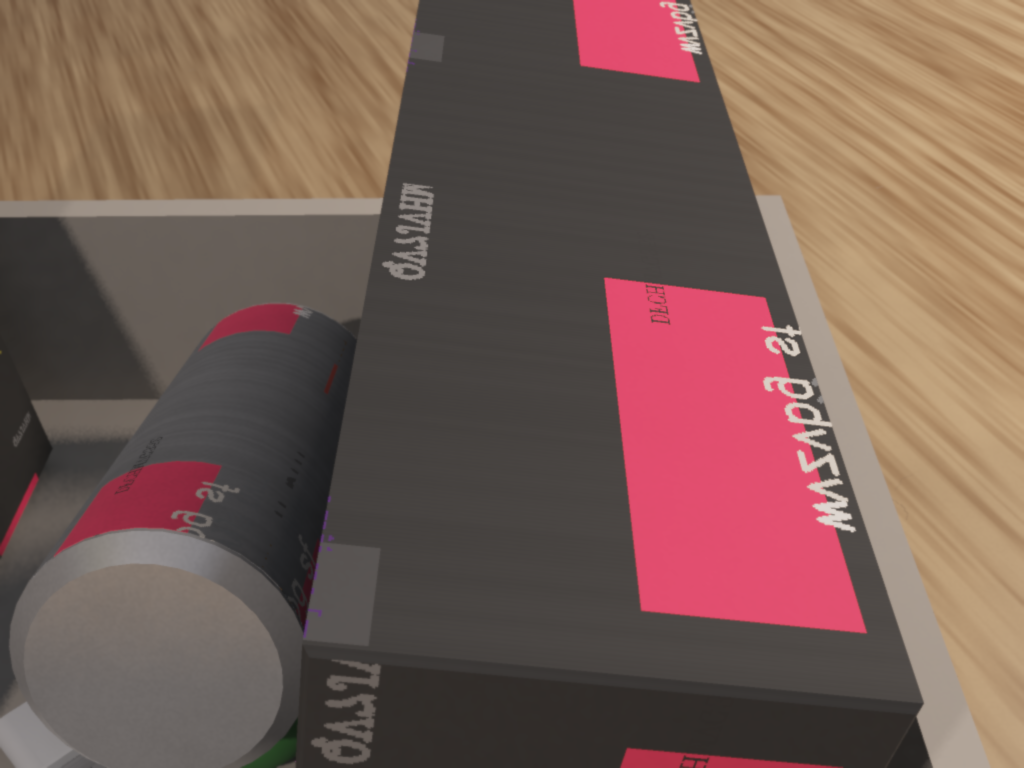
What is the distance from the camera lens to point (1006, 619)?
12.78 inches

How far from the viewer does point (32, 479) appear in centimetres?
35.7

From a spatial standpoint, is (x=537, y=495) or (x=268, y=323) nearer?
(x=537, y=495)

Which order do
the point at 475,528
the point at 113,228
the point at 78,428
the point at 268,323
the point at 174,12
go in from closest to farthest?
the point at 475,528
the point at 268,323
the point at 113,228
the point at 78,428
the point at 174,12

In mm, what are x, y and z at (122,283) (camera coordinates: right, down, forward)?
(-124, -32, 371)

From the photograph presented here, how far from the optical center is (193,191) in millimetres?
523

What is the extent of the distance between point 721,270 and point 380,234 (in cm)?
4.9

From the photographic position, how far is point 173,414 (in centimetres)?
24.8

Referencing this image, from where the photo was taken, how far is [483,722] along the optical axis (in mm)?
112

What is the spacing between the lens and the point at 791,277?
12.82 inches

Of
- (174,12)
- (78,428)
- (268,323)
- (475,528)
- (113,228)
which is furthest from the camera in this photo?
(174,12)

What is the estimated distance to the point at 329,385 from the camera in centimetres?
28.1

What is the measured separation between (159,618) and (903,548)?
14.9cm

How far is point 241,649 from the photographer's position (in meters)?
0.202

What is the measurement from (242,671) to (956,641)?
0.205m

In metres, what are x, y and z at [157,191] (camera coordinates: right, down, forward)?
(-0.159, -0.086, 0.523)

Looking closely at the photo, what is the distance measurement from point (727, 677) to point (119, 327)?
31.3 cm

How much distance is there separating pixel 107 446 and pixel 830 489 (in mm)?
300

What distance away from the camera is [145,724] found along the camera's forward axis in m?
0.208

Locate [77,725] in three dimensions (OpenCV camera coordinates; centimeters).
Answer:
(-7.7, 6.1, 20.8)

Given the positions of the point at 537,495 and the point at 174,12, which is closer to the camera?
the point at 537,495

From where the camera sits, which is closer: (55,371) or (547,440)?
(547,440)

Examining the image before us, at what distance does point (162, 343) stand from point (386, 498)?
0.284m
